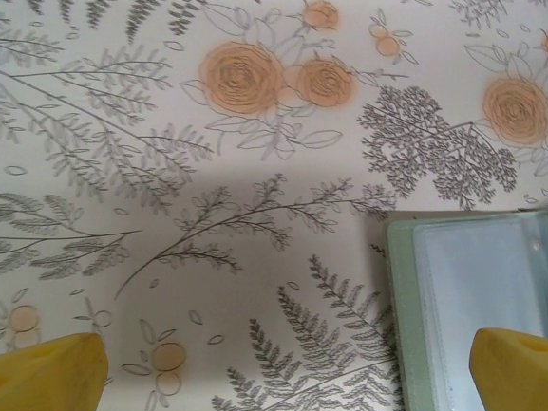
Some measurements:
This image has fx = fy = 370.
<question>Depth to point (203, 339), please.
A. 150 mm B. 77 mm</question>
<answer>A. 150 mm</answer>
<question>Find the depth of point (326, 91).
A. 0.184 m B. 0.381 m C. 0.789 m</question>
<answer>A. 0.184 m</answer>
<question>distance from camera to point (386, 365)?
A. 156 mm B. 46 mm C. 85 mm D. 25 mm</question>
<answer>A. 156 mm</answer>
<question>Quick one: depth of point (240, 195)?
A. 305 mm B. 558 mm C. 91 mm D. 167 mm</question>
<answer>D. 167 mm</answer>
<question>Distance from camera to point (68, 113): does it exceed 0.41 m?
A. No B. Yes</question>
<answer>A. No</answer>
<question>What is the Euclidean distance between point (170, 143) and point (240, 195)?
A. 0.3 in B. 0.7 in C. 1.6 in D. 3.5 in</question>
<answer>C. 1.6 in</answer>
